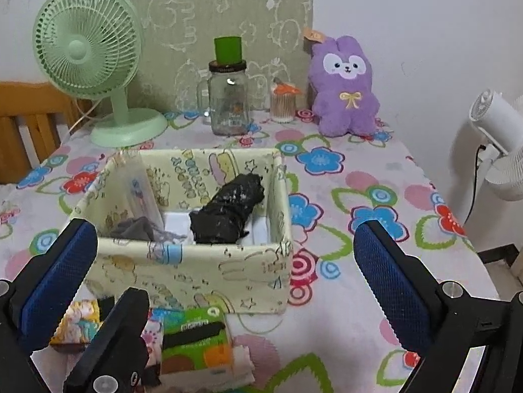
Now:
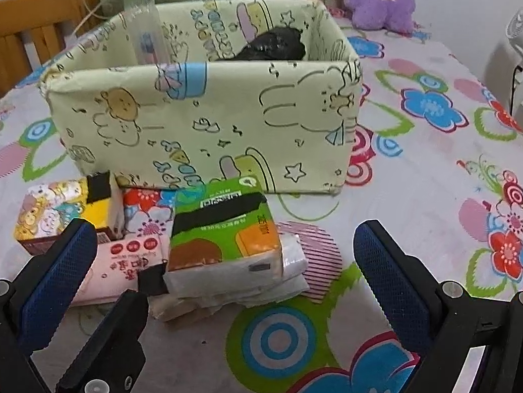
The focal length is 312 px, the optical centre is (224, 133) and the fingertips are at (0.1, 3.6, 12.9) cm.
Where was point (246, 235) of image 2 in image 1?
[209, 354]
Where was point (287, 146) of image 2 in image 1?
[240, 289]
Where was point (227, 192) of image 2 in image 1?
[199, 319]
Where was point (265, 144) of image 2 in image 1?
[225, 288]
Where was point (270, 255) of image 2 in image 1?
[225, 366]
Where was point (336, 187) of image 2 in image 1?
[279, 310]
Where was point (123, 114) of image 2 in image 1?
[124, 267]
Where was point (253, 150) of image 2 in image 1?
[217, 291]
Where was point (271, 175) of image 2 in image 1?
[230, 304]
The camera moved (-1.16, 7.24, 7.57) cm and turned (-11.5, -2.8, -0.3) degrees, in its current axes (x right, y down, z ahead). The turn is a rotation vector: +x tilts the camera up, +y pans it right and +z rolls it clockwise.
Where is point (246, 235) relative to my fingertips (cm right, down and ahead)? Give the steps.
Match in image 1: (209, 354)
Lens distortion: too large to triangulate
Estimated depth ~ 13.8 cm
Right of the camera ~ 1.0 cm
Down from the camera ~ 4.7 cm
Offset = (right, down, depth) - fingertips = (1.0, 4.7, 13.8) - (0.1, 3.6, 12.9) = (0.9, 1.1, 0.9) cm
Between the fingers? maybe
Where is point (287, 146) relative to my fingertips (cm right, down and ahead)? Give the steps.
Match in image 1: (240, 289)
Lens distortion: too large to triangulate
Estimated depth ~ 17.9 cm
Right of the camera = (x - centre x) * depth / focal length = (287 - 224) * 17.9 / 312 = 3.6 cm
Down from the camera = (y - centre y) * depth / focal length = (146 - 133) * 17.9 / 312 = 0.7 cm
Offset = (right, down, depth) - fingertips = (3.6, 0.7, 17.9) - (0.1, 3.6, 12.9) = (3.5, -2.9, 5.0) cm
Between the fingers? no
